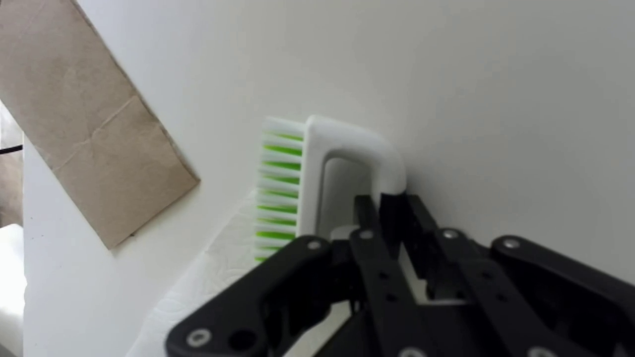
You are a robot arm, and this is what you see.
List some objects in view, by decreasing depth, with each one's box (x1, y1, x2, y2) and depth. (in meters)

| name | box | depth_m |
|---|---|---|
| brown paper bag | [0, 0, 198, 248] | 0.229 |
| white paper towel | [127, 193, 349, 357] | 0.220 |

